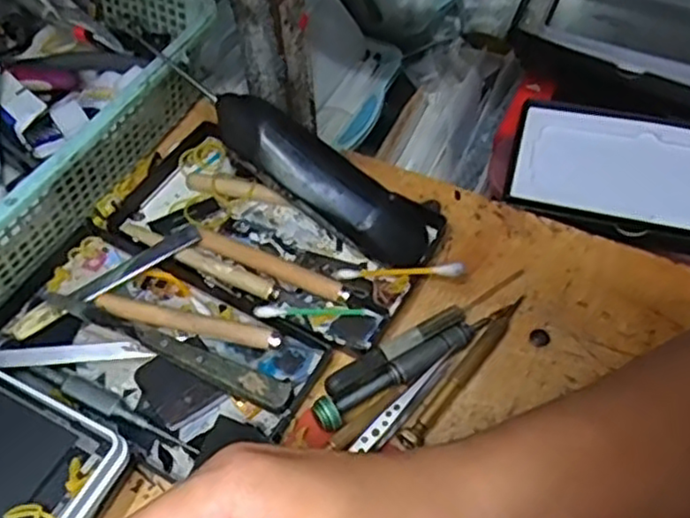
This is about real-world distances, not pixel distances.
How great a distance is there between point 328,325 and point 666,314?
0.188 m

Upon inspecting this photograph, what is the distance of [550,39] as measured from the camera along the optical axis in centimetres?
46.9

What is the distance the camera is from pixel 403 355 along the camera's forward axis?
0.362m

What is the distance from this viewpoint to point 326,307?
389 millimetres

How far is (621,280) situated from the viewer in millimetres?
396

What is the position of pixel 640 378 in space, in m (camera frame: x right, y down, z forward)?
(0.124, 0.050, 0.288)

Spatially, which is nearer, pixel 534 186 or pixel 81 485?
pixel 81 485

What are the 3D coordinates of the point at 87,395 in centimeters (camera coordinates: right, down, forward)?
(-13.1, 7.0, 36.0)

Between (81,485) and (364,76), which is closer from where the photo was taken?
(81,485)

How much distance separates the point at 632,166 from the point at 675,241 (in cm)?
6.4

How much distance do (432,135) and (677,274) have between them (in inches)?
10.02

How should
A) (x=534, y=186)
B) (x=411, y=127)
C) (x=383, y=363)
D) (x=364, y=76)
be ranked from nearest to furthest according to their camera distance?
(x=383, y=363) < (x=534, y=186) < (x=411, y=127) < (x=364, y=76)

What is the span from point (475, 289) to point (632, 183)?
14.3 cm

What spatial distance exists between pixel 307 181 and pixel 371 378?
116 mm

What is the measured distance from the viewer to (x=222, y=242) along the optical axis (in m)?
0.413

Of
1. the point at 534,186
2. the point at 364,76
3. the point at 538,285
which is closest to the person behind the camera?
the point at 538,285

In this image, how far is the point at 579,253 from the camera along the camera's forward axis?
409mm

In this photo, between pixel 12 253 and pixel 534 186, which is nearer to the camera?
pixel 12 253

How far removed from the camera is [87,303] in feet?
1.266

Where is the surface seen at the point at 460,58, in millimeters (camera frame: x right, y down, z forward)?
(103, -178, 618)

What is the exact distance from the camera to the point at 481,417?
0.356 meters

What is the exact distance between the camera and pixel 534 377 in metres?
0.366

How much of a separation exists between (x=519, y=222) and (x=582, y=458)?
200 mm
